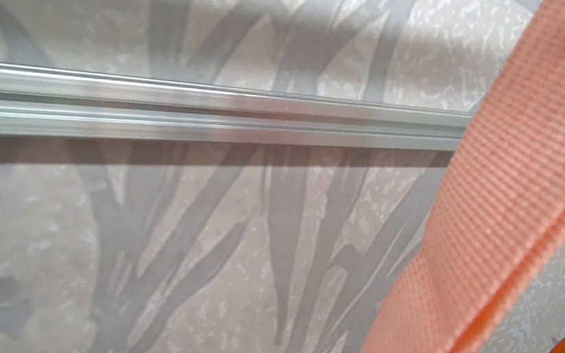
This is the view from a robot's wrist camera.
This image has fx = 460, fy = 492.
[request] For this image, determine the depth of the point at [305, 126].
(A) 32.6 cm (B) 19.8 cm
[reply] A
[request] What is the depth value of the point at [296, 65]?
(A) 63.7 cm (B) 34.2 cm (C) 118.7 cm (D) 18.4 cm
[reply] B
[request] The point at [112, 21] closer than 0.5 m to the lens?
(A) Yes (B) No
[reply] A
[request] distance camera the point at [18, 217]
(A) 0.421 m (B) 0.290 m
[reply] B
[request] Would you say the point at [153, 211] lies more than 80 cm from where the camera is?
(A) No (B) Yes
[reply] A
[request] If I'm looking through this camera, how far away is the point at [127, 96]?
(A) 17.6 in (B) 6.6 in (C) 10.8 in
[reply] C
